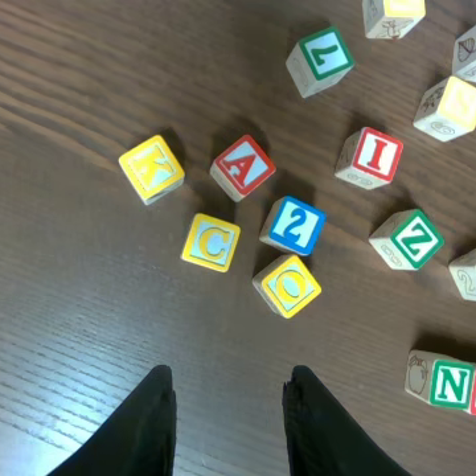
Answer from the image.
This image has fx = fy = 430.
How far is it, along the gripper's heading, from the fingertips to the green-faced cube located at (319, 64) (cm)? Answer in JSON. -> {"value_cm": 22.9}
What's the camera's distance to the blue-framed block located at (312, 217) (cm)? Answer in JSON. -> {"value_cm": 27.3}
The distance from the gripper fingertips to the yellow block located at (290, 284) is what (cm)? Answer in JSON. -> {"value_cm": 17.9}
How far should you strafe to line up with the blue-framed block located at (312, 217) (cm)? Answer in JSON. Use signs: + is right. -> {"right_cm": 5.5}
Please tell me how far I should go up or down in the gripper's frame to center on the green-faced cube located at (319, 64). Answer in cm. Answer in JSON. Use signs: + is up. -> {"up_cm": 5.1}
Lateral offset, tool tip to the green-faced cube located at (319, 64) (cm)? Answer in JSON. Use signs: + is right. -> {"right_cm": 6.1}
